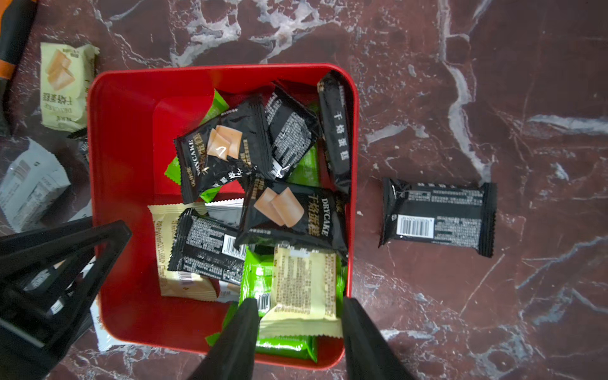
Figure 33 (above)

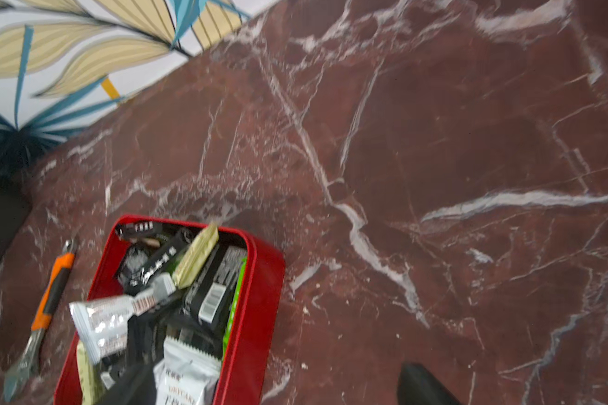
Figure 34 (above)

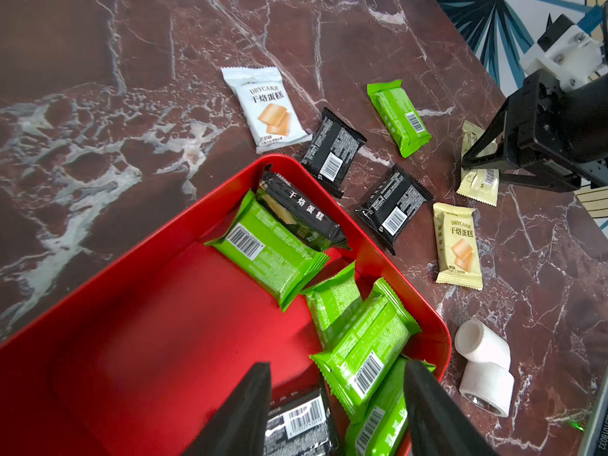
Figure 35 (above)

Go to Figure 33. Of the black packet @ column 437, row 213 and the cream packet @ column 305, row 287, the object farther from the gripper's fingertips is the black packet.
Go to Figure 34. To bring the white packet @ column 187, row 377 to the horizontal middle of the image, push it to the right.
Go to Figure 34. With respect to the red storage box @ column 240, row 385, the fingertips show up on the right side of the frame.
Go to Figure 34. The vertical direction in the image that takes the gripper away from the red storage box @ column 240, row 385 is up.
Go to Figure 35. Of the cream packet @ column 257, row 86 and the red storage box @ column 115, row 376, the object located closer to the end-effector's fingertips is the red storage box.
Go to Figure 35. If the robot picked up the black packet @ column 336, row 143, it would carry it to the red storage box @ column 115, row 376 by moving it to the left in the frame.
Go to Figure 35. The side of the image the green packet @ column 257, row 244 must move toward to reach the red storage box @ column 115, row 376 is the left.
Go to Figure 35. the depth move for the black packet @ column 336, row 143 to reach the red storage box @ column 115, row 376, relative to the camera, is closer
